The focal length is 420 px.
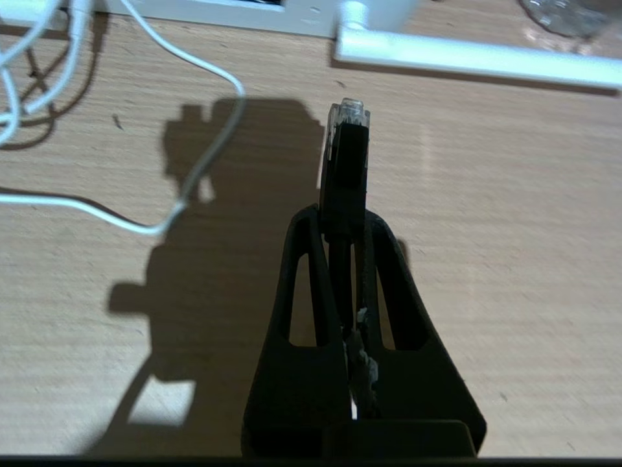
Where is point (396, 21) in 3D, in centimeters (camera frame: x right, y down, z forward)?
(4.2, -10.3, 20.6)

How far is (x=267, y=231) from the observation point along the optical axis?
0.19 meters

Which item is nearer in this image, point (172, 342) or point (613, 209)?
point (172, 342)

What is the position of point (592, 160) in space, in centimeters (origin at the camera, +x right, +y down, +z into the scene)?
(16.1, -4.2, 24.2)

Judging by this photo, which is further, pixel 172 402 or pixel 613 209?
pixel 613 209

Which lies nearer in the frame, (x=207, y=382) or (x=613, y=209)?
(x=207, y=382)

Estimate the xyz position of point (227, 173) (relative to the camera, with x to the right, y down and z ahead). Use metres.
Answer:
(-0.039, -0.027, 0.193)

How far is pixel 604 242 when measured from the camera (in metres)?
0.23

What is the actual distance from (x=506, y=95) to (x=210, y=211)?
175mm

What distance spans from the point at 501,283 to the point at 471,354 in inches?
1.59

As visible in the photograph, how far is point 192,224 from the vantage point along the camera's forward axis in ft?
0.61

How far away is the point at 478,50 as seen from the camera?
0.21 m

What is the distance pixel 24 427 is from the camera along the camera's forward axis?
15.9 cm

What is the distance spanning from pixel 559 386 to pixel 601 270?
67 millimetres

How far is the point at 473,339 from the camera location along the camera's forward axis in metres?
0.21

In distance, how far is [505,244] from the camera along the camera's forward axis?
21.9 centimetres

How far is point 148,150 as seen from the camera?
190 millimetres

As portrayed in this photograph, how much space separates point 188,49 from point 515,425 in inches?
9.48

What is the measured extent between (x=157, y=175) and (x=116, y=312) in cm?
6.2

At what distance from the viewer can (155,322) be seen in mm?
175

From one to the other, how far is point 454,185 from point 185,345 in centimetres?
14.8
